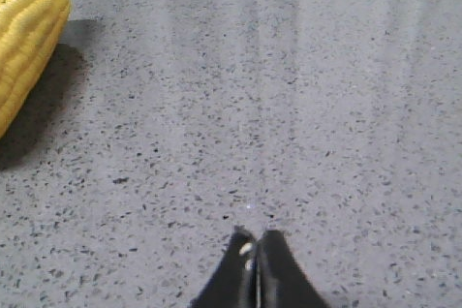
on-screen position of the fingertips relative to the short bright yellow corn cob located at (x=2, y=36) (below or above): below
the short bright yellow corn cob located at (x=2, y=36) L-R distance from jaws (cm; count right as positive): -11.5
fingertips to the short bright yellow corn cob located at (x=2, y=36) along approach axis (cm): 12.4
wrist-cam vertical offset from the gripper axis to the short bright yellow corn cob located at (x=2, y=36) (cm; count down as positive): -3.6
